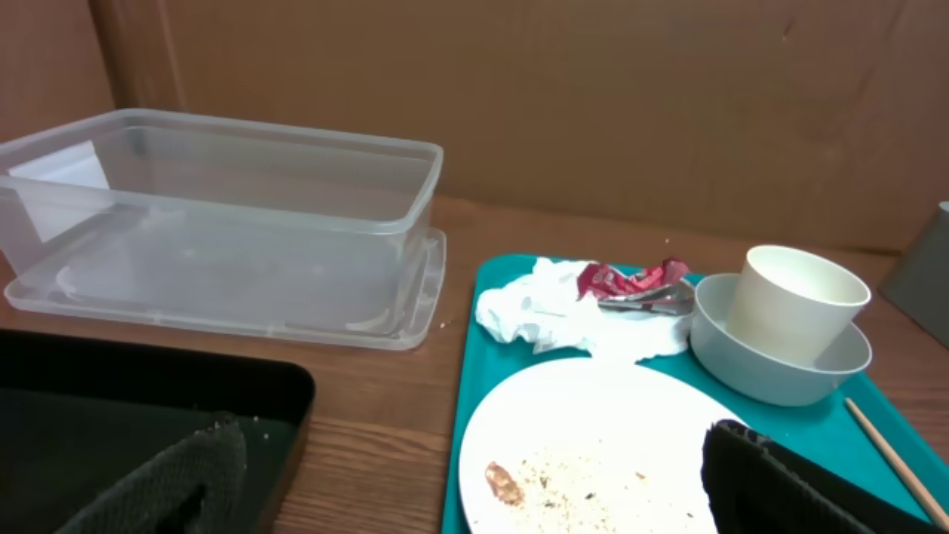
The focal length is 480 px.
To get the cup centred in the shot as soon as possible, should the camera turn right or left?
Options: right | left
right
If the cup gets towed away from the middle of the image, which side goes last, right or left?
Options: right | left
left
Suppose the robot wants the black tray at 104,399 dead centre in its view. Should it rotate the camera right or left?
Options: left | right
left
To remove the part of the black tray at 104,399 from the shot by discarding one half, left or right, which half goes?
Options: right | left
left
